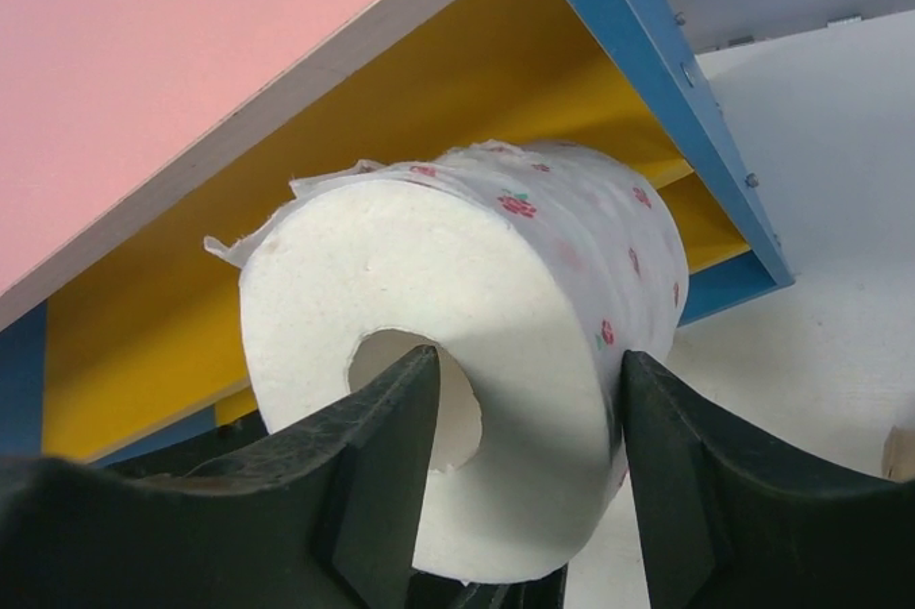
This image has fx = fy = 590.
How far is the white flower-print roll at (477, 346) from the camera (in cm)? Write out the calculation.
Physical size ≈ 10.6 cm
Endpoints: (415, 160), (553, 570)
Apparent size = √((553 − 415)² + (570 − 160)²) = 433 px
Depth = focal length × physical size / apparent size = 590 × 10.6 / 433 = 14.4 cm
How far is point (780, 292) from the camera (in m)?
0.456
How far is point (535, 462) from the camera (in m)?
0.140
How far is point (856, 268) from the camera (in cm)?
43.3
